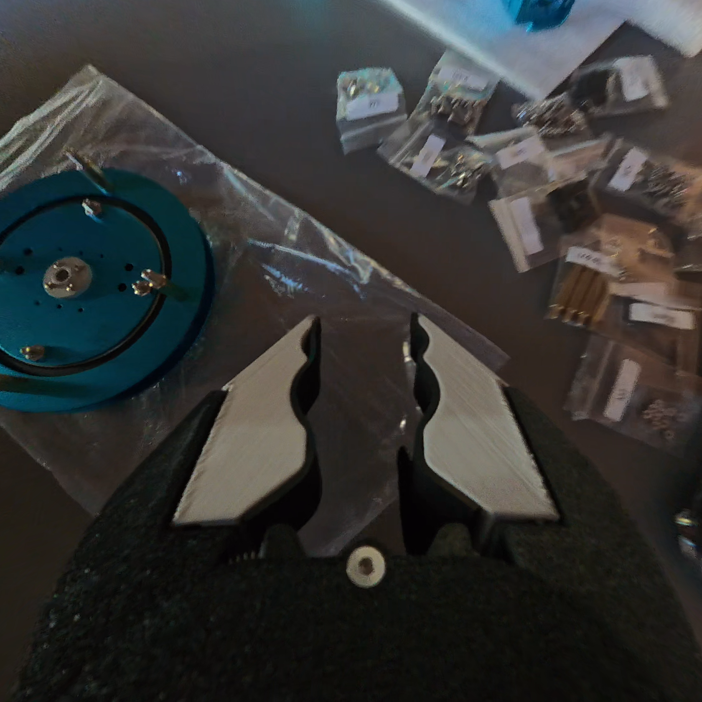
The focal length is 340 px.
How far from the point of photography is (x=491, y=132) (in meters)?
0.200

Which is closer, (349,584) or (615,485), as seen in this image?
(349,584)

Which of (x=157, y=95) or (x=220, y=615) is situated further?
(x=157, y=95)

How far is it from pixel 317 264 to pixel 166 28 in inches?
7.94

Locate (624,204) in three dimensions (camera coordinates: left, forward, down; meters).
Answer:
(-0.157, 0.184, -0.084)

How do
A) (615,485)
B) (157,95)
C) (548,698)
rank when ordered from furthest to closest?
(157,95)
(615,485)
(548,698)

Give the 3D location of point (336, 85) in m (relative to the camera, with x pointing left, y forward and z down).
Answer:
(0.009, 0.214, -0.168)

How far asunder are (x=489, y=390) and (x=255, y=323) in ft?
0.419

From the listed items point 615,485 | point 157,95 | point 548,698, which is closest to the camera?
point 548,698

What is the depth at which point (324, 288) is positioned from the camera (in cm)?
18.2

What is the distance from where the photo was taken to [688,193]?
0.181 meters

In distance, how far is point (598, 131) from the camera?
0.197m

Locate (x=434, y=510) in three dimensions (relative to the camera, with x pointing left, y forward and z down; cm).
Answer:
(-1.8, 7.1, 3.4)

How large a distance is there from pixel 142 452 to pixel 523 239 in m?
0.221

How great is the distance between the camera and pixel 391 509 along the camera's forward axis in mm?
154

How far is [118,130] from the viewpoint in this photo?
213mm

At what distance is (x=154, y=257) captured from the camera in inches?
6.45

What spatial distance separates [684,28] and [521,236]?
0.572 ft

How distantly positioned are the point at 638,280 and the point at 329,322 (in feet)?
0.537

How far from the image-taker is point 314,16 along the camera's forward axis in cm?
22.8

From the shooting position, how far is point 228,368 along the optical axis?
0.175 m

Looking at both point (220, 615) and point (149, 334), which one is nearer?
point (220, 615)

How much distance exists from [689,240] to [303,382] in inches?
8.85
